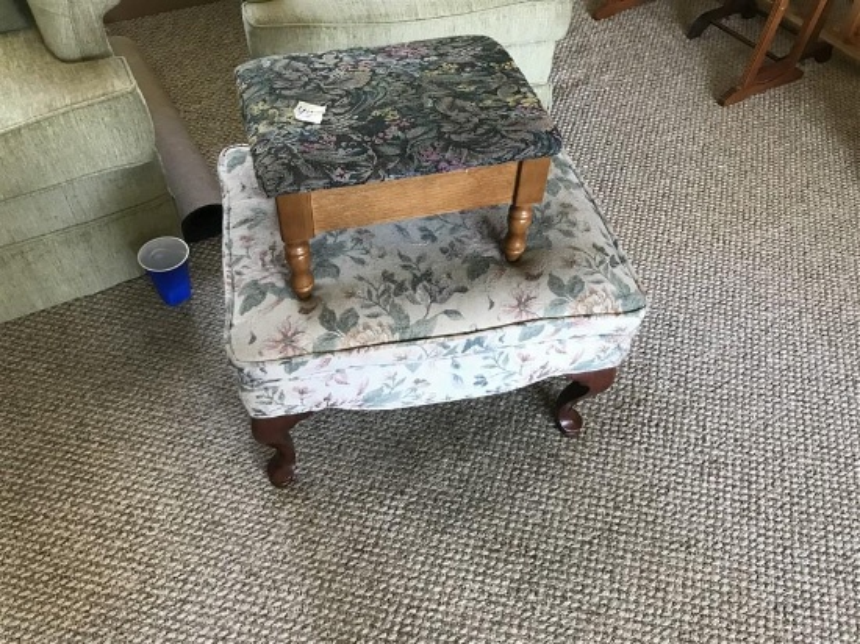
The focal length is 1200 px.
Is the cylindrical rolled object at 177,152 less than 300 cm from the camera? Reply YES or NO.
YES
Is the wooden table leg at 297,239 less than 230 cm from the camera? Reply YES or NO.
YES
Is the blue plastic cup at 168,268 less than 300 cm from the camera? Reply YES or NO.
YES
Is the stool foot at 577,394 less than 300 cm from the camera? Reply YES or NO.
YES
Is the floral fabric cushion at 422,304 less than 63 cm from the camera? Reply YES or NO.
NO
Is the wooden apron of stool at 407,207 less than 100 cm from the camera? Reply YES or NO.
NO
